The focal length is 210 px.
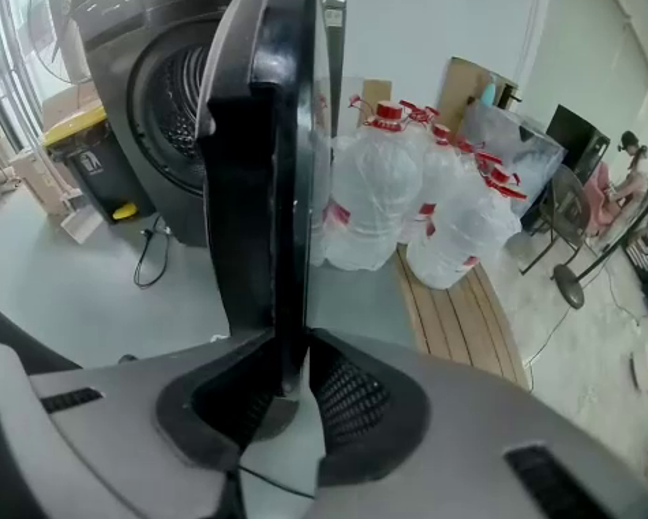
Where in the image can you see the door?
[266, 134]

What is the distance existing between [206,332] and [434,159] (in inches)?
40.31

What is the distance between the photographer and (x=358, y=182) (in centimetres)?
50.1

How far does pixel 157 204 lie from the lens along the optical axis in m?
0.555

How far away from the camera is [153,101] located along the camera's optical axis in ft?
1.031

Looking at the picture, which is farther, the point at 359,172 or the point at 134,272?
the point at 134,272

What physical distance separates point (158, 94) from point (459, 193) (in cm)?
93.9

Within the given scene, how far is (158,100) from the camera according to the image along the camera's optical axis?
31.9cm

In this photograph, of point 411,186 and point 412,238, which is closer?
point 411,186

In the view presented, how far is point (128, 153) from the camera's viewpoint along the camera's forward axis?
38.5cm

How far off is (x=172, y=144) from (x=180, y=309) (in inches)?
21.78

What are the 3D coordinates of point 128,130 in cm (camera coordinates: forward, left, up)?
(33.2, 50.7, 32.7)

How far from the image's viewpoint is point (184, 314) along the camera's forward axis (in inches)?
24.35

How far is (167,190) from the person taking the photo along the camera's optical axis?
20.21 inches

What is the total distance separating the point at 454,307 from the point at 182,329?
1.082 metres

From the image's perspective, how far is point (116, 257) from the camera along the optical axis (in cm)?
66.6

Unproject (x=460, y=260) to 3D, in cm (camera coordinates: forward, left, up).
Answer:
(72.0, -51.0, -1.4)
